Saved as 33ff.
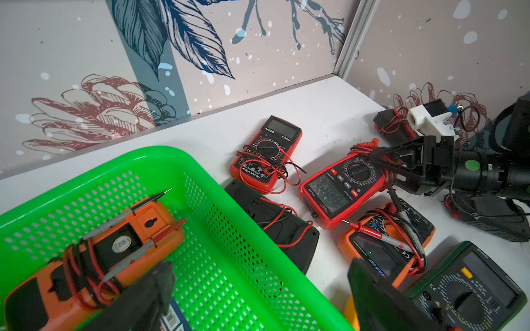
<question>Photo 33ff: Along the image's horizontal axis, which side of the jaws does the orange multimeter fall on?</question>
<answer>Right.</answer>
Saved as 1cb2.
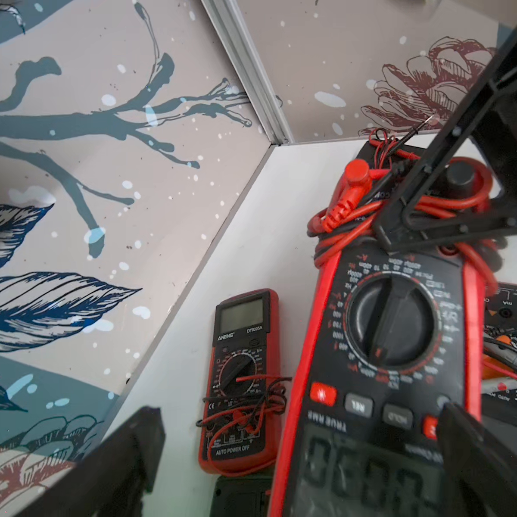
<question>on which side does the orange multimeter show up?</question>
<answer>Right.</answer>
